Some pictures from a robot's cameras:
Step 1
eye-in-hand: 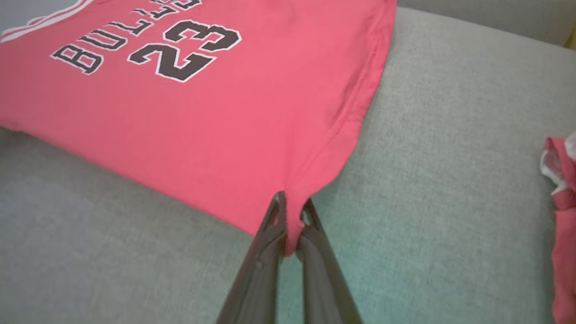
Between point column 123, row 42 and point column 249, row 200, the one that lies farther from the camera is point column 123, row 42.
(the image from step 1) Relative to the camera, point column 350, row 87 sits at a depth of 174 mm.
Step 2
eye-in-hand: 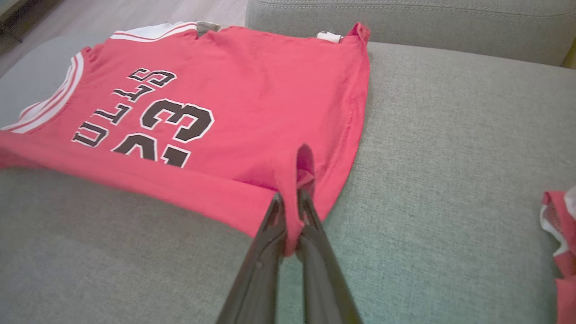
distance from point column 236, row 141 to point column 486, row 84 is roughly 248 mm
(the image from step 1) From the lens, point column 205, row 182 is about 148 mm away.
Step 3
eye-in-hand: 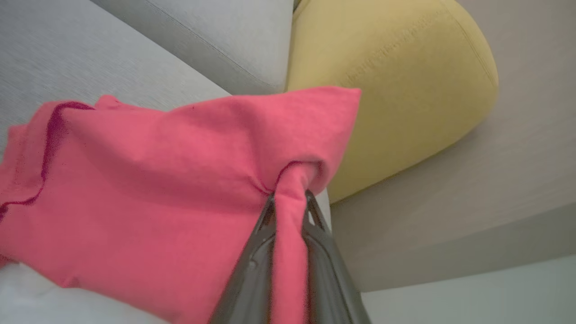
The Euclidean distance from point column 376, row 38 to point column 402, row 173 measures 328 mm.
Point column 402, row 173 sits 567 mm from the camera.
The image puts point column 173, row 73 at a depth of 312 mm.
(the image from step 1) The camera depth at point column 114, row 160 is 155 mm.
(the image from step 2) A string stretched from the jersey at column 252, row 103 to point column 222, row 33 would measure 128 mm.
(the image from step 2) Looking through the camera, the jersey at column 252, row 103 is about 219 mm away.
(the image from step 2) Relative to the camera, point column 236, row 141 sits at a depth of 197 mm.
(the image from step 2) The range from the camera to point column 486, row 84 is 209 mm.
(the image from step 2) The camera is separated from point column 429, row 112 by 196 mm.
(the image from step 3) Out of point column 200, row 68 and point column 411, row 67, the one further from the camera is point column 200, row 68.
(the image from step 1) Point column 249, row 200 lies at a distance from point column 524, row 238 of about 183 mm.
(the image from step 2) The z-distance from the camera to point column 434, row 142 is 181 mm.
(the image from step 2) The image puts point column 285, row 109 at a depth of 208 mm.
